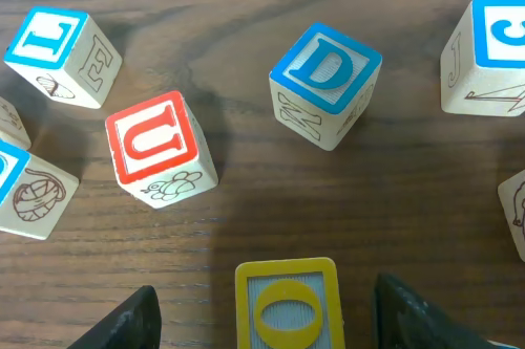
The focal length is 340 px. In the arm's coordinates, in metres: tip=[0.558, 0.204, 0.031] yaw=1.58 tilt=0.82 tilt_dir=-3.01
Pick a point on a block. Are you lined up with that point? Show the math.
Block: at (327, 71)
Going straight down, the gripper lands at: (257, 312)
Error right in the picture: about 0.025 m
Error up in the picture: about 0.080 m
Picture right, in the arm's axes = (cos(yaw), sin(yaw)) = (cos(1.58), sin(1.58)) = (-0.009, 1.000)
Picture up, in the arm's axes = (-sin(yaw), cos(yaw)) = (-1.000, -0.009)
Move = error right * picture right + error up * picture up = 0.025 * (-0.009, 1.000) + 0.080 * (-1.000, -0.009) = (-0.080, 0.024) m
Target = tip + move = (0.558, 0.204) + (-0.080, 0.024) = (0.478, 0.228) m
Distance to move = sqrt((-0.080)^2 + 0.024^2) = 0.084 m
Lined up (within 0.02 m)? 0.084 >= 0.02, so no
